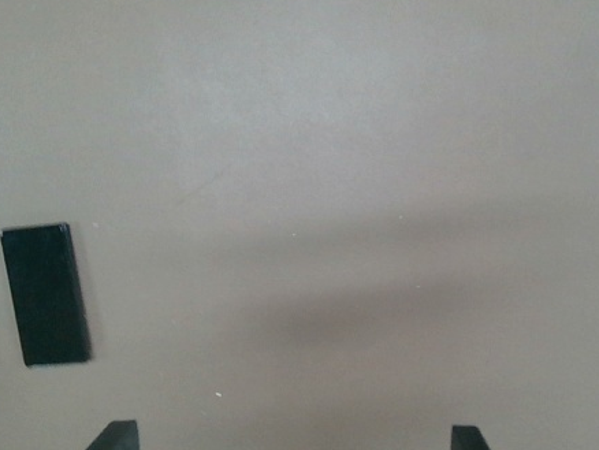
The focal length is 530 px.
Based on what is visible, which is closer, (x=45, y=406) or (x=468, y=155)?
(x=468, y=155)

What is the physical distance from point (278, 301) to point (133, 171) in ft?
0.689

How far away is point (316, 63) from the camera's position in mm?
557

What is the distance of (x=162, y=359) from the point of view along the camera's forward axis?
23.91 inches

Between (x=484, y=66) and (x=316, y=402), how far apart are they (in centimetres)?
41.6

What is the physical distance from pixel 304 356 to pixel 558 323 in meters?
0.293

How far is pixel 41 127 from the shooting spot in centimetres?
58.0

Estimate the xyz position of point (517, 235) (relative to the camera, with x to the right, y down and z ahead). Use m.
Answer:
(0.242, 0.012, 0.570)

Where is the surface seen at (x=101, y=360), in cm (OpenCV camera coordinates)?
(-22.4, 15.4, 61.1)

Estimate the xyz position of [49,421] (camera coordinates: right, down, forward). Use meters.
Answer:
(-0.289, 0.229, 0.624)

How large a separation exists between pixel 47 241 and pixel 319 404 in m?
0.352

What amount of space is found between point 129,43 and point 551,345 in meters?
0.568

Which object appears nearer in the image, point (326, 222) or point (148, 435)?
point (326, 222)

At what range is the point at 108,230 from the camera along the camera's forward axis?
1.937 feet

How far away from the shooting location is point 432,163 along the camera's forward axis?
22.23 inches

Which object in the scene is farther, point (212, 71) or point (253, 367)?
point (253, 367)

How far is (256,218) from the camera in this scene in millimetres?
581

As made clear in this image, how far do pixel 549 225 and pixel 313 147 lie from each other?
27.3cm

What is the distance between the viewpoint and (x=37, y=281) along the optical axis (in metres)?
0.599

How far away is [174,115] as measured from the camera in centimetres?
57.1

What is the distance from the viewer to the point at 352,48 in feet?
1.816
